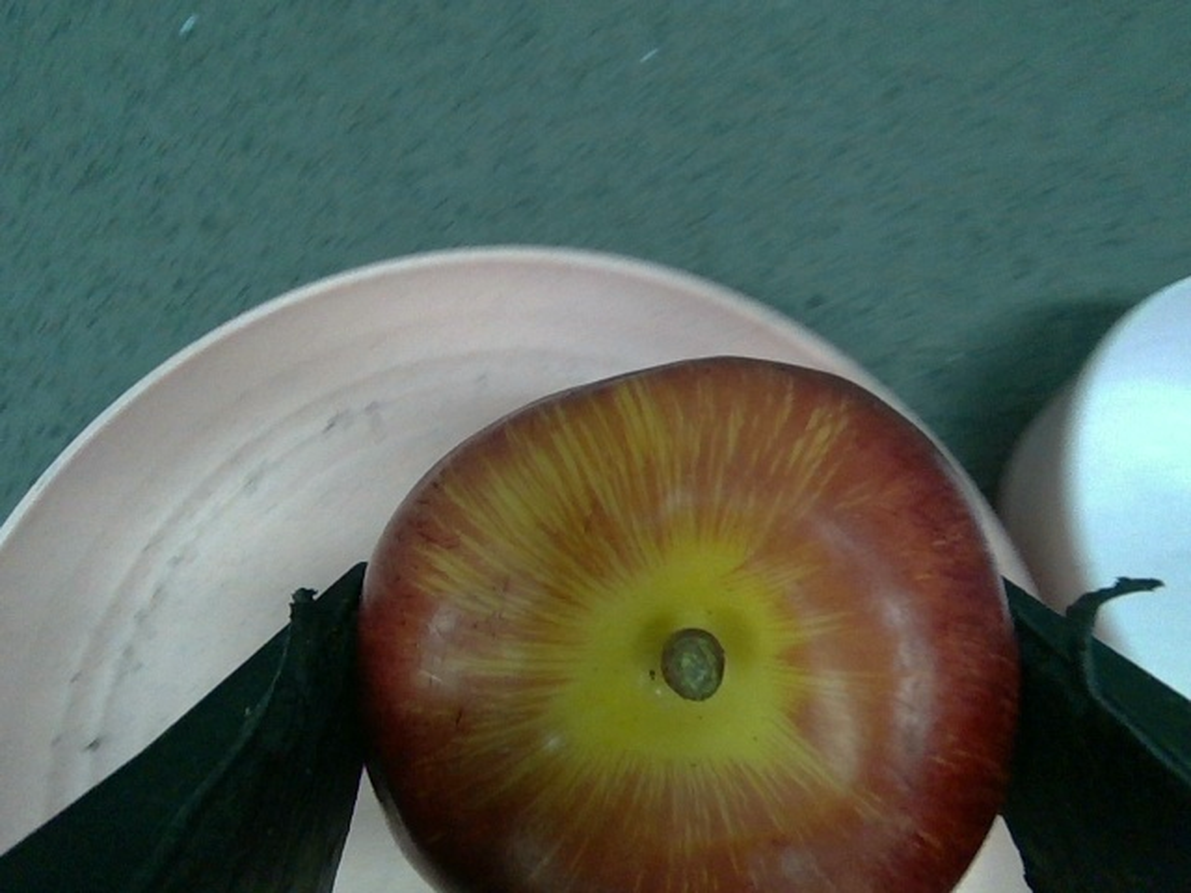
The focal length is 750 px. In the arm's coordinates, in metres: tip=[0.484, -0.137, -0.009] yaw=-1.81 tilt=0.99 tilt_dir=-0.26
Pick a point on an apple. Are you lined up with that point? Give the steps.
Apple: at (689, 642)
Spot straight below the gripper: (669, 592)
Offset right in the image ≈ -0.003 m
Offset up in the image ≈ -0.013 m
Image right, in the arm's axes = (cos(yaw), sin(yaw)) = (cos(-1.81), sin(-1.81)) = (-0.237, -0.972)
Image up, in the arm's axes = (-sin(yaw), cos(yaw)) = (0.972, -0.237)
Move = offset right × image right + offset up × image up = -0.003 × (-0.237, -0.972) + (-0.013) × (0.972, -0.237) = (-0.012, 0.006) m
Goal = tip + move = (0.484, -0.137) + (-0.012, 0.006) = (0.472, -0.131) m
Distance to move = √((-0.012)² + 0.006²) = 0.013 m
Lined up (within 0.02 m)? 0.013 < 0.02, so yes
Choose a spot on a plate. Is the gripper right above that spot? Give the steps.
Plate: at (250, 473)
Spot straight below the gripper: (669, 592)
Offset right in the image ≈ -0.085 m
Offset up in the image ≈ 0.041 m
Image right, in the arm's axes = (cos(yaw), sin(yaw)) = (cos(-1.81), sin(-1.81)) = (-0.237, -0.972)
Image up, in the arm's axes = (-sin(yaw), cos(yaw)) = (0.972, -0.237)
Move = offset right × image right + offset up × image up = -0.085 × (-0.237, -0.972) + 0.041 × (0.972, -0.237) = (0.060, 0.073) m
Goal = tip + move = (0.484, -0.137) + (0.060, 0.073) = (0.544, -0.064) m
Distance to move = √(0.060² + 0.073²) = 0.094 m
Lined up (within 0.02 m)? 0.094 ≥ 0.02, so no
